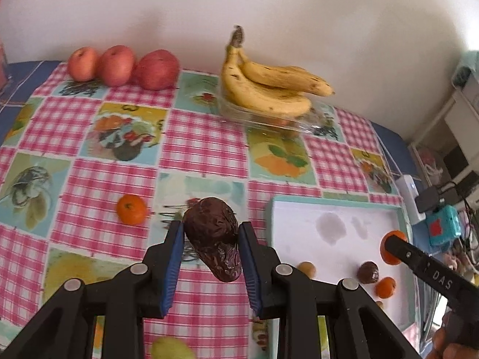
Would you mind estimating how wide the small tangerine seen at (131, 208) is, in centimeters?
Around 3.9 centimeters across.
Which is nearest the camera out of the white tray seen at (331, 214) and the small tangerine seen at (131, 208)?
The small tangerine is nearer the lens.
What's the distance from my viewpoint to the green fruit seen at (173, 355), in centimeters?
Its depth is about 15.3 centimeters.
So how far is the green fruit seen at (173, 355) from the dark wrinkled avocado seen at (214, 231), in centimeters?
Just about 14.9 centimeters.
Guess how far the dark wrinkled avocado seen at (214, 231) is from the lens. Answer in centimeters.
Roughly 11.8 centimeters from the viewpoint.
